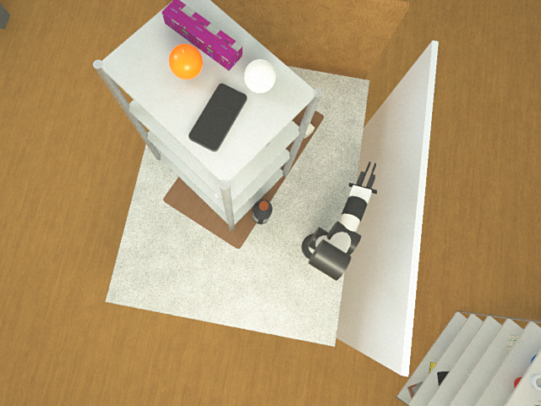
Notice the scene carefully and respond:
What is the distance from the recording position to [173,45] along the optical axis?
82.7 cm

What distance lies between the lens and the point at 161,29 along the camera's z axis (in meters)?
0.833

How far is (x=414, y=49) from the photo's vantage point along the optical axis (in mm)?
2483

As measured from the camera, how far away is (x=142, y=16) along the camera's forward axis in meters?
2.391

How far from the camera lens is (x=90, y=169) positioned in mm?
2156

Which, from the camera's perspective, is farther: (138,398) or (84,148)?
(84,148)

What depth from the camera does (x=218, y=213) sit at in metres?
1.374

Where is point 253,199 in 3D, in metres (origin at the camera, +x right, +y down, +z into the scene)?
(-0.066, -0.014, 1.395)

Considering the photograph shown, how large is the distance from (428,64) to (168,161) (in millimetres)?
964

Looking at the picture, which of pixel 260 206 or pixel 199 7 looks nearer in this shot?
pixel 199 7

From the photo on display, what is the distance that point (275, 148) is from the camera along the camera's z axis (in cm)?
101.0

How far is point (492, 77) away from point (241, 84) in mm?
2277

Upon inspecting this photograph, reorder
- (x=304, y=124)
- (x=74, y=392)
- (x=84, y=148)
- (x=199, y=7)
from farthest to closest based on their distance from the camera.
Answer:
(x=84, y=148), (x=74, y=392), (x=304, y=124), (x=199, y=7)

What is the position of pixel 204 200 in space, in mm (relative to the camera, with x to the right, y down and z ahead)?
(-247, -11, 1380)

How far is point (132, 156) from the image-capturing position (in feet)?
7.190

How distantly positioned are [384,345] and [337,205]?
0.504 metres

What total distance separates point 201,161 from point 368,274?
3.116 ft
